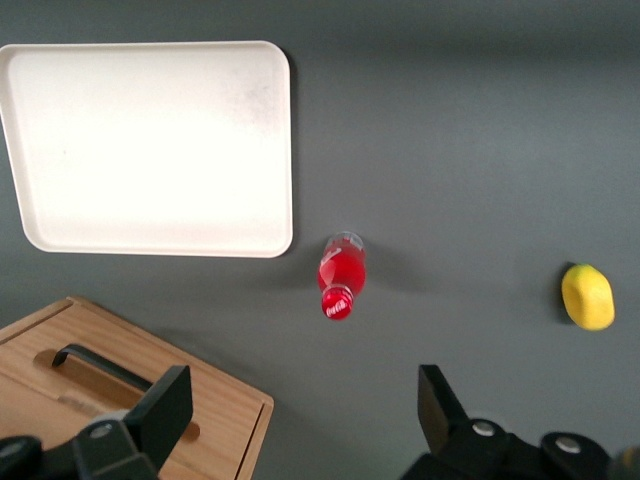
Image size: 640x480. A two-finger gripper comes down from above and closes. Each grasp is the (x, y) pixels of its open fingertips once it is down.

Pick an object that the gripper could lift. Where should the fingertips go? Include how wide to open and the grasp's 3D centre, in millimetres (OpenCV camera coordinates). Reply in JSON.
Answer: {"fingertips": [[561, 317], [608, 274]], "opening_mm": 78, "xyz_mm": [335, 72, 492]}

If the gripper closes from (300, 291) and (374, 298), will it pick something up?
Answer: Yes

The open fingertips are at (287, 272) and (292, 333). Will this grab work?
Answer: No

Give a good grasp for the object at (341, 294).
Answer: [[312, 290], [363, 295]]

